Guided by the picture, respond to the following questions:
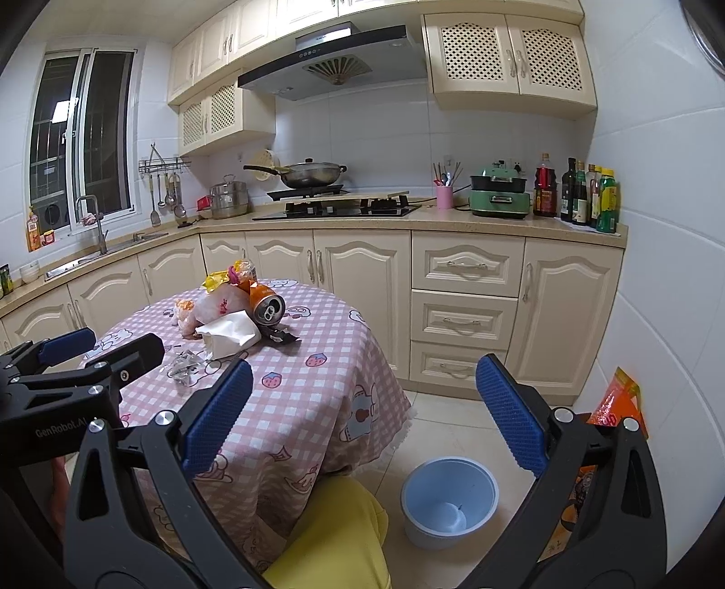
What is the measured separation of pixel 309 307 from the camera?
0.517 metres

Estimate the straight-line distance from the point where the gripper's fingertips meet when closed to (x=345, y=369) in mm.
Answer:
226

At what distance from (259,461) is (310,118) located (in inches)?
69.94

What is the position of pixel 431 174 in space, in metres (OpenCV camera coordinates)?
(0.355, -0.552, 1.383)

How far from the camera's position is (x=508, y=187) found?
88.3cm

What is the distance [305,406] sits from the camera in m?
0.276

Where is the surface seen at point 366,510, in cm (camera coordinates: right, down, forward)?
(0.3, 35.1, 31.5)

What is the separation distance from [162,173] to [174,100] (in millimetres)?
584

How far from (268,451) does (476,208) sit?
103.2cm

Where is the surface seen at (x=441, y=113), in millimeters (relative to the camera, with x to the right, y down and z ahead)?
(404, -869, 1253)

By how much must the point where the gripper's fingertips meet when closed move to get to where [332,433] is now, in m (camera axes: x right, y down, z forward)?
(-0.042, 0.160, 0.185)

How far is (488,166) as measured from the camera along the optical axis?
49.37 inches

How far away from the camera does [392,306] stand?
1098 millimetres

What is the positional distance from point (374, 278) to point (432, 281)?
0.225 metres

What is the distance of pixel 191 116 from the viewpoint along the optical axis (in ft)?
4.940

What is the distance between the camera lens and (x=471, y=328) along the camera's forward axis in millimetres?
1000

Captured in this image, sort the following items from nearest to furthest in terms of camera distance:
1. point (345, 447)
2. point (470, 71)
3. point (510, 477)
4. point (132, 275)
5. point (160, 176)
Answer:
1. point (345, 447)
2. point (510, 477)
3. point (470, 71)
4. point (132, 275)
5. point (160, 176)

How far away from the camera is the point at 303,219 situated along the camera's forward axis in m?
1.125

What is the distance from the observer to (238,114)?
1.355 meters

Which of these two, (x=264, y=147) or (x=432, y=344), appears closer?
(x=432, y=344)

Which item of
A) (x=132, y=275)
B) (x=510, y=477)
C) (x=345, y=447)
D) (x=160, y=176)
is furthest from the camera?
(x=160, y=176)

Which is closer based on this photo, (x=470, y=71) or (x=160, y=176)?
(x=470, y=71)

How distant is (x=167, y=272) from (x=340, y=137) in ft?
4.071

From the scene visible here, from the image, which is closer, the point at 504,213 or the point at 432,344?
the point at 504,213

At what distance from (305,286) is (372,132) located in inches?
46.20

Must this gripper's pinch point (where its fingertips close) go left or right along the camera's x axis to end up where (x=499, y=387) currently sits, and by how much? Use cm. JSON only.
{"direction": "right", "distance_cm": 5.0}

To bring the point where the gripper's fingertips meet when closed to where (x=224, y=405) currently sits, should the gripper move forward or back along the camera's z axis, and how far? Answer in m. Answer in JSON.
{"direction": "back", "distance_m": 0.043}
